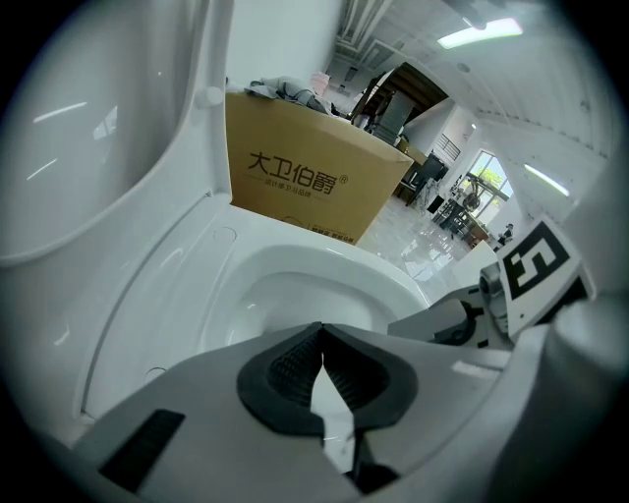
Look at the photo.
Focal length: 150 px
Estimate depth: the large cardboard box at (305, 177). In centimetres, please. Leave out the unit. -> 53.8
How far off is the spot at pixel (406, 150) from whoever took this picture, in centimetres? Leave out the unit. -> 241.3
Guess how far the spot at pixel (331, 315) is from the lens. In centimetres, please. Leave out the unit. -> 36.1
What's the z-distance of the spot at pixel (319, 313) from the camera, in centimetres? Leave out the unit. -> 36.1
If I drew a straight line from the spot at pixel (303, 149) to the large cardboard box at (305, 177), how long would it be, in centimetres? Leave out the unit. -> 10.3
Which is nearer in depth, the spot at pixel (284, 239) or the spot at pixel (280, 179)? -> spot at pixel (284, 239)
